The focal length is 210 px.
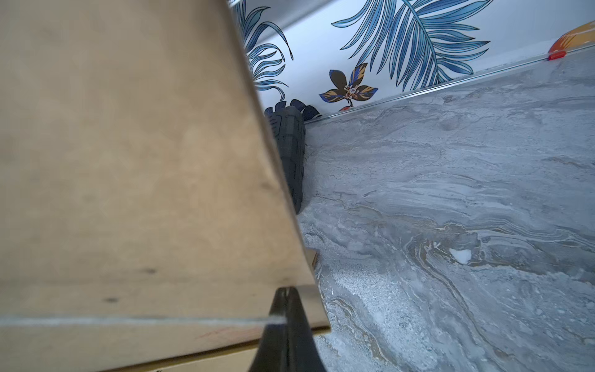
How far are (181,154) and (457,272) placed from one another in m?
0.331

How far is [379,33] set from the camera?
418 mm

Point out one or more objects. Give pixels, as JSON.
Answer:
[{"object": "blurred string", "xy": [161, 321]}]

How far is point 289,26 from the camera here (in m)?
0.446

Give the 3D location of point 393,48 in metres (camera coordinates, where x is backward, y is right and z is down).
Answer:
(-0.431, 0.218, -0.259)

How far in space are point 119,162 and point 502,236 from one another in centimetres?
37.0

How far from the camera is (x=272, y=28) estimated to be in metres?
0.459

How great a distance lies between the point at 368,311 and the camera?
27.6cm

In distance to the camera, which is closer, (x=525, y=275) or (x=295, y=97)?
(x=525, y=275)

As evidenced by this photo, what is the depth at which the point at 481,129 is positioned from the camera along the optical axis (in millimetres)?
342

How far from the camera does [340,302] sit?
0.980 feet

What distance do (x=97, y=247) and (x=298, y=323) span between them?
0.065 meters

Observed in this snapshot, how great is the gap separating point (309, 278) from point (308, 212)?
32.7 cm

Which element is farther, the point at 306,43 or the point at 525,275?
the point at 306,43

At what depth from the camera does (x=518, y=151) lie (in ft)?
0.979

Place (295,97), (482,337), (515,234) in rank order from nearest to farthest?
(482,337) < (515,234) < (295,97)

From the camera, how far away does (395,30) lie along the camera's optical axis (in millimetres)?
406

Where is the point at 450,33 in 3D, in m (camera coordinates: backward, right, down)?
(-0.389, 0.304, -0.259)
